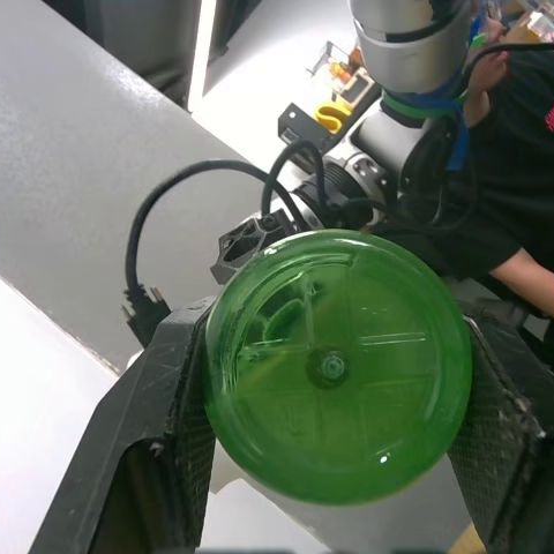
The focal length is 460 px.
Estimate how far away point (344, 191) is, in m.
0.305
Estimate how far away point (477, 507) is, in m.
0.071
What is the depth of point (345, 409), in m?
0.075
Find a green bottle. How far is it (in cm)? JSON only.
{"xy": [339, 375], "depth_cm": 7.5}
